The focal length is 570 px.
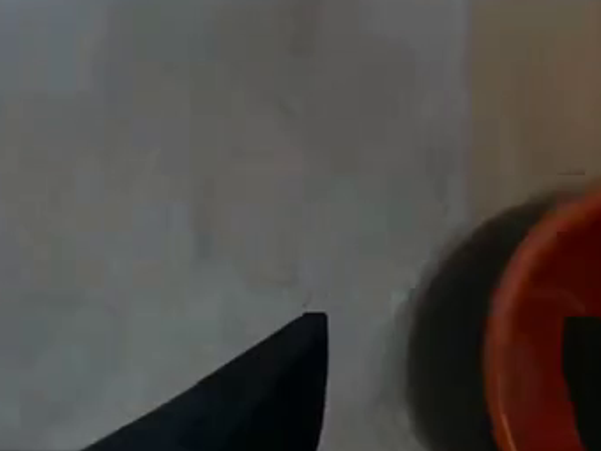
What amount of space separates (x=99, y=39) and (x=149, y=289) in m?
0.108

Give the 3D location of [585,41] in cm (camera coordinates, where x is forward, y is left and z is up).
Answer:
(25.6, -13.5, 8.8)

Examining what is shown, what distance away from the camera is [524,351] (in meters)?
0.216

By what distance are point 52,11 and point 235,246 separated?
0.127 meters

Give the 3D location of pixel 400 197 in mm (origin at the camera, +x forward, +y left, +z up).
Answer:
(238, -42, 12)

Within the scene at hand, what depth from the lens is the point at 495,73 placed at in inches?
9.91

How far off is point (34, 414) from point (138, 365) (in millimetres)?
39

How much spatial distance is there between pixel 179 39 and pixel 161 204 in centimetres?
7.2

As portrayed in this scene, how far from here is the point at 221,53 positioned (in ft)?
0.833

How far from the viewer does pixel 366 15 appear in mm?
258

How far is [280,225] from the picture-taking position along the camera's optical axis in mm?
236

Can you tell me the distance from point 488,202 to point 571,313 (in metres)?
0.058

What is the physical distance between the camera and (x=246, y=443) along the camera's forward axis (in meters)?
0.064

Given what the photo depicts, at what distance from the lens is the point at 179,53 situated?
254mm

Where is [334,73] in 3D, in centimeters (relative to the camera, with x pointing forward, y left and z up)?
(25.2, -1.6, 6.6)

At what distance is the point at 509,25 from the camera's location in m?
0.257

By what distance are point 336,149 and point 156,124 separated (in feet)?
0.243

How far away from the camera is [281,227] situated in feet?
0.773
